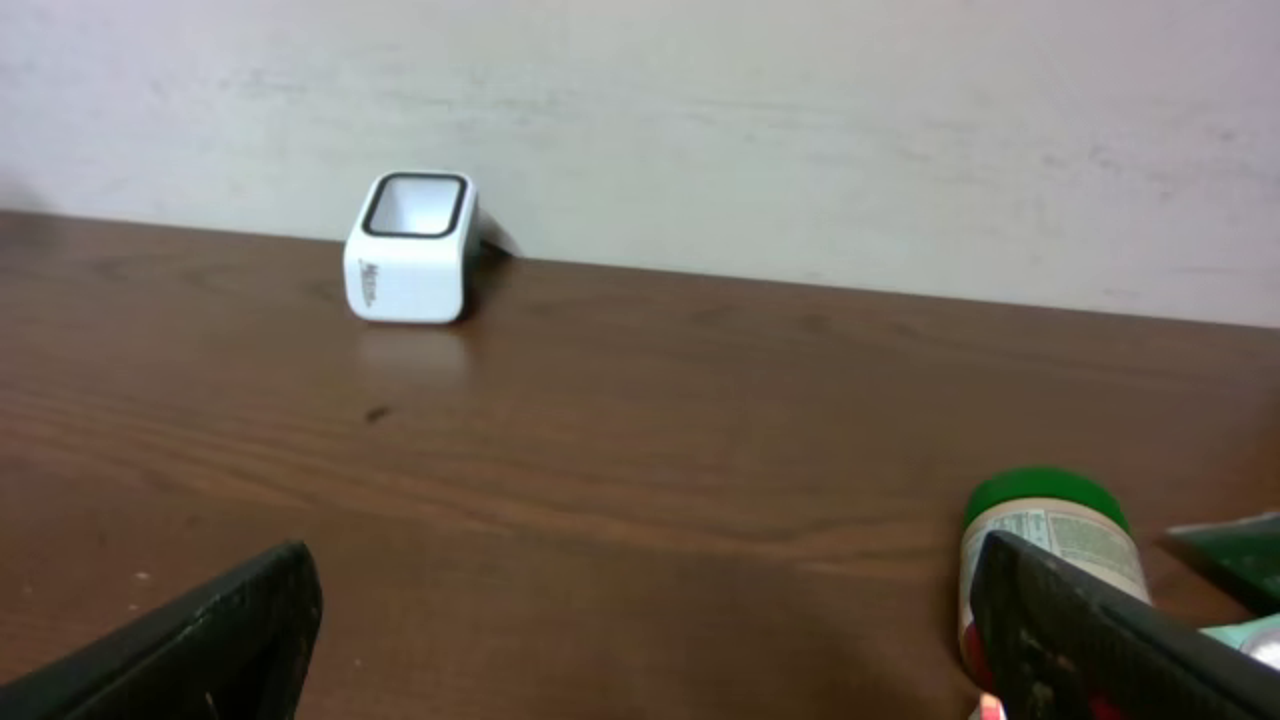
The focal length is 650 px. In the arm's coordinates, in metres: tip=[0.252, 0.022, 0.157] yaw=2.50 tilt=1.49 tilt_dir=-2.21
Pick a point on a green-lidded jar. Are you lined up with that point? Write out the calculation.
Green-lidded jar: pixel (1043, 503)
Spot straight below the gripper: below the image
Offset right in the image ≈ 0.173 m
Offset up in the image ≈ 0.143 m
Image right, in the arm's axes = (cos(yaw), sin(yaw)) = (cos(2.50), sin(2.50)) = (-0.801, 0.598)
Image up, in the arm's axes = (-sin(yaw), cos(yaw)) = (-0.598, -0.801)
Move = offset right × image right + offset up × image up = 0.173 × (-0.801, 0.598) + 0.143 × (-0.598, -0.801) = (-0.224, -0.011) m
New position = tip + move = (0.252, 0.022) + (-0.224, -0.011) = (0.028, 0.011) m
Length of the move = √((-0.224)² + (-0.011)²) = 0.224 m
Lined up (within 0.02 m)? 0.224 ≥ 0.02, so no
